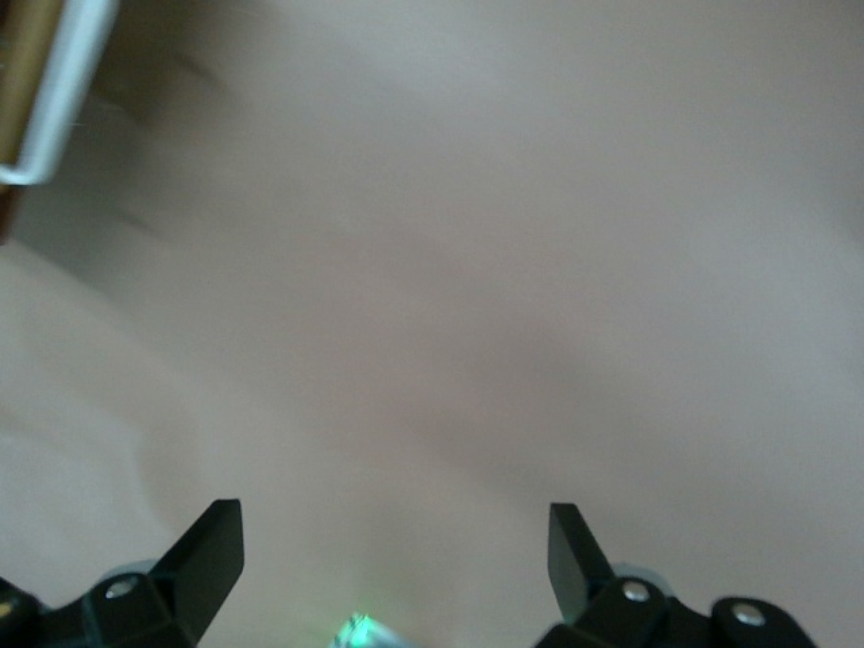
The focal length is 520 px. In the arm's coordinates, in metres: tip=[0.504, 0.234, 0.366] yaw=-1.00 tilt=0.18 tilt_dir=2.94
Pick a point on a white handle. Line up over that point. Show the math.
White handle: at (61, 70)
Where the gripper would land: (468, 295)
Error right in the picture ≈ -0.272 m
Error up in the picture ≈ 0.184 m
Picture right, in the arm's axes = (cos(yaw), sin(yaw)) = (cos(-1.00), sin(-1.00)) = (0.540, -0.841)
Picture up, in the arm's axes = (-sin(yaw), cos(yaw)) = (0.841, 0.540)
Move = error right × picture right + error up × picture up = -0.272 × (0.540, -0.841) + 0.184 × (0.841, 0.540) = (0.008, 0.328) m
New position = tip + move = (0.504, 0.234) + (0.008, 0.328) = (0.512, 0.562) m
Length of the move = √(0.008² + 0.328²) = 0.328 m
Lined up already (within 0.02 m)? 0.328 ≥ 0.02, so no
